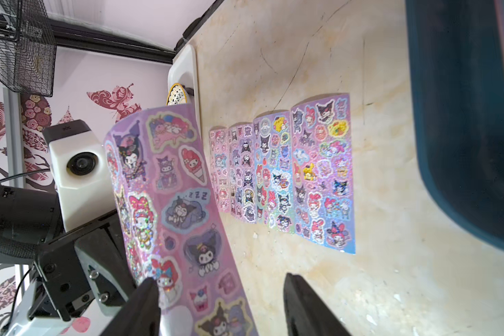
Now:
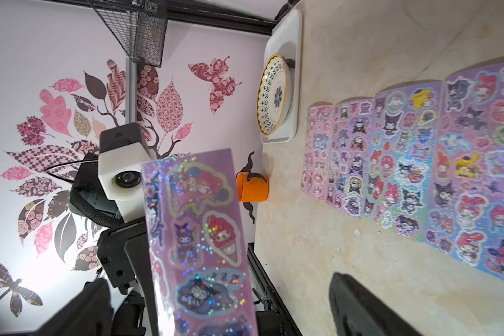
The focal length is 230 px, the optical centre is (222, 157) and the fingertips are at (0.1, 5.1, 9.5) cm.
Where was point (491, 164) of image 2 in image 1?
[320, 169]
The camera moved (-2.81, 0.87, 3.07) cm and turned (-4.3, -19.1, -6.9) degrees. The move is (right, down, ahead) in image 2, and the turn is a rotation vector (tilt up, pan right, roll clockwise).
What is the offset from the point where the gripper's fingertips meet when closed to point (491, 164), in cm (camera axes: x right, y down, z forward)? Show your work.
Match in image 1: (320, 169)
Lens distortion: small
Without the rotation = (320, 169) rotated by (4.3, 19.1, 6.9) degrees = (428, 172)
Disparity in x = 428 − 491 = -63 px
Pixels from centre = 428 − 222 = 206 px
Depth = (focal length × move right − pixels from centre × move ahead) ÷ disparity = (230 × (-2.81) − 206 × 3.07) ÷ (-63) = (-646.3 − 632.42) ÷ (-63) = -1278.72 ÷ (-63) = 20.3 cm
Right of the camera ≈ 23.9 cm
Down from the camera ≈ 0.6 cm
From the fingertips = (right, down, depth) − fingertips = (23.9, 0.6, 20.3) − (0.1, 5.1, 9.5) = (23.8, -4.5, 10.8) cm
Between the fingers? no
